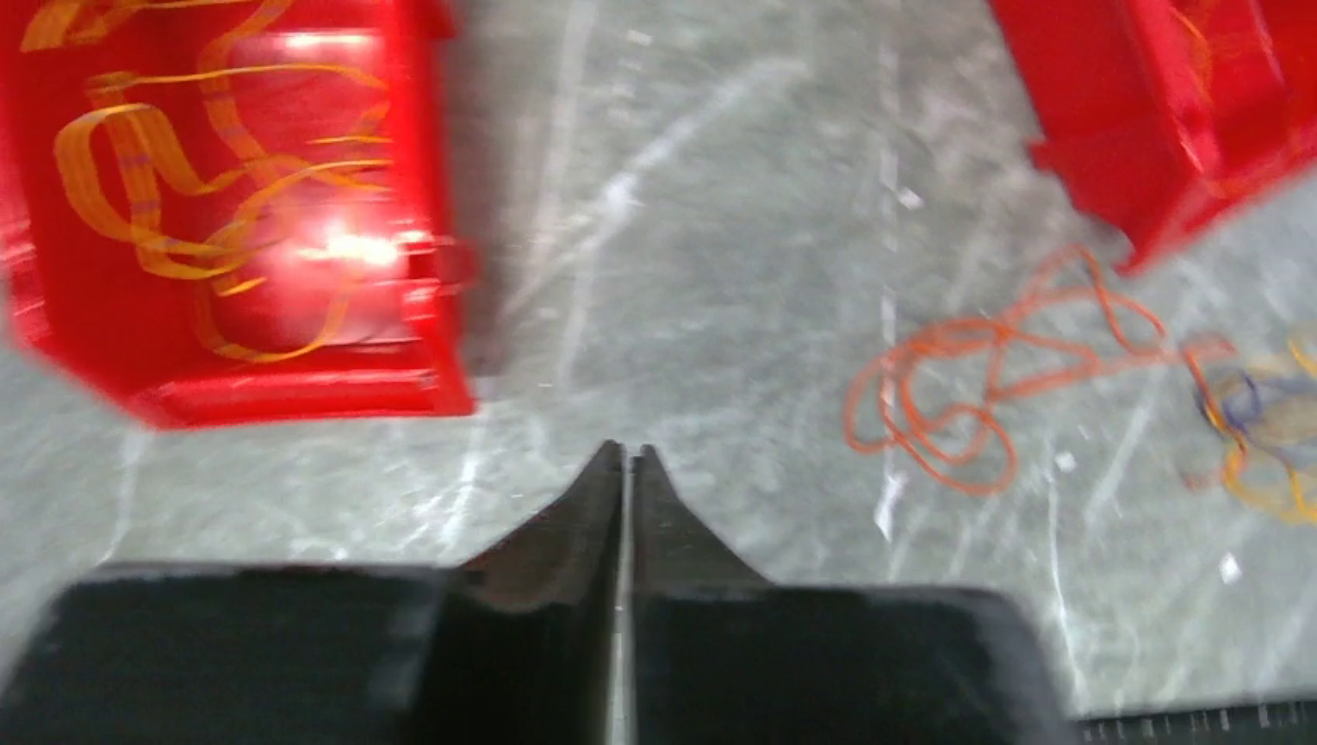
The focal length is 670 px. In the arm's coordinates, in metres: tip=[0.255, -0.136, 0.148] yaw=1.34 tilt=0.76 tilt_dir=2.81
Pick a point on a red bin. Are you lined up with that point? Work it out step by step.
Red bin: pixel (1173, 81)
Where the gripper would land if lowered vertically: (612, 376)
Gap right in the picture ≈ 0.167 m
Gap up in the picture ≈ 0.101 m
Picture right, in the arm's axes = (cos(yaw), sin(yaw)) = (cos(1.34), sin(1.34)) = (0.229, 0.973)
Picture up, in the arm's axes = (-sin(yaw), cos(yaw)) = (-0.973, 0.229)
Move = gap right × picture right + gap up × picture up = 0.167 × (0.229, 0.973) + 0.101 × (-0.973, 0.229) = (-0.060, 0.186) m
Goal = tip + move = (0.255, -0.136) + (-0.060, 0.186) = (0.195, 0.050) m
Distance to move = √((-0.060)² + 0.186²) = 0.195 m
Lined up (within 0.02 m)? 0.195 ≥ 0.02, so no
